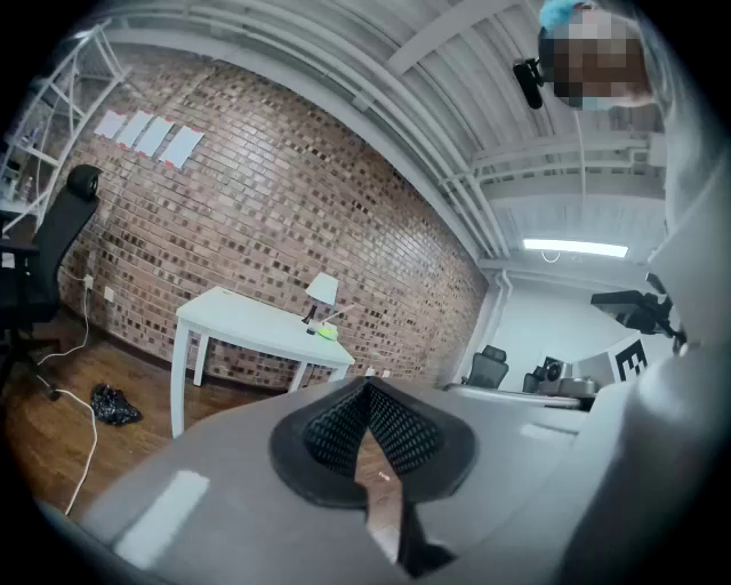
Say the depth of the spot at <393, 216>. I need it in feet. Number only.
Answer: 5.2
Estimate the extra distance from the camera to the spot at <353, 291> compared with the spot at <274, 279>. I need it in feet. Number only.
Answer: 1.2
Identify the one closer to the camera: the spot at <428, 335> or the spot at <347, 310>.
Answer: spot at <347, 310>
Say how far the spot at <347, 310> is from the spot at <274, 279>. I need it in feet. Number only.
Answer: 2.1
How far back from the lens is the spot at <402, 361> in feet? Number only.
Answer: 6.5
Find the distance between the spot at <329, 137> and the camera. I need it in feet. Number only.
Answer: 3.7
